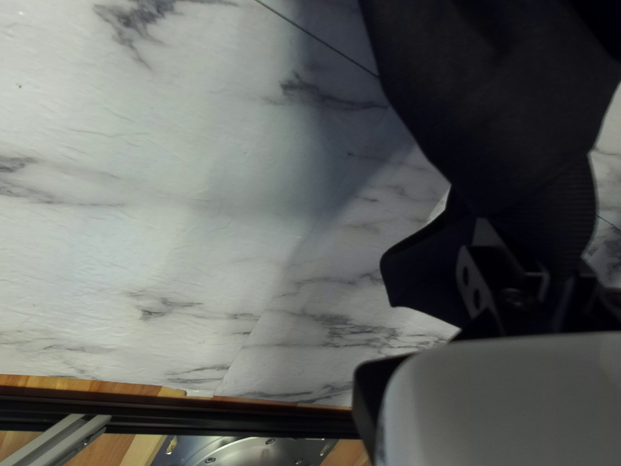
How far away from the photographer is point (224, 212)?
0.942ft

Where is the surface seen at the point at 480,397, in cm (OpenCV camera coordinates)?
(2.6, 2.5, 6.9)

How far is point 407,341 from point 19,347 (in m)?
0.309

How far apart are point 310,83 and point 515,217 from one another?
0.162 metres

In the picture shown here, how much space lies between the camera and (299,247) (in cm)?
32.3

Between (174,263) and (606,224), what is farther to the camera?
(606,224)

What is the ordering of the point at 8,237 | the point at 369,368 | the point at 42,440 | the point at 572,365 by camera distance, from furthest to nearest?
the point at 42,440 → the point at 8,237 → the point at 369,368 → the point at 572,365

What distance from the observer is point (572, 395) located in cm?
6.8

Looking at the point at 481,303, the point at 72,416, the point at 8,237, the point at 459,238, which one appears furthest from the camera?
the point at 72,416

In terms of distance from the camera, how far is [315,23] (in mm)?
244

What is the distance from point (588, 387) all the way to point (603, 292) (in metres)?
0.055

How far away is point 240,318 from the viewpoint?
340 millimetres

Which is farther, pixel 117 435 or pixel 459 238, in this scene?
pixel 117 435

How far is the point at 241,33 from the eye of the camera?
23.4 cm

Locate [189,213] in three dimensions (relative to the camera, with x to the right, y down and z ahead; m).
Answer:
(-0.073, -0.012, 0.279)

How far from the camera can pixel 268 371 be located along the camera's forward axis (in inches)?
15.08

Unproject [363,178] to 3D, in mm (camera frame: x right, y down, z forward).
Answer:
(36, -37, 309)

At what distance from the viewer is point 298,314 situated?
1.174 feet

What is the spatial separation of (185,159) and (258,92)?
5.6cm

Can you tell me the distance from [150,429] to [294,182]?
225 mm

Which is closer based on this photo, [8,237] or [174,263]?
[8,237]

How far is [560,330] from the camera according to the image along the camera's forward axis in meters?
0.119

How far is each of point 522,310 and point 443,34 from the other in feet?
0.255
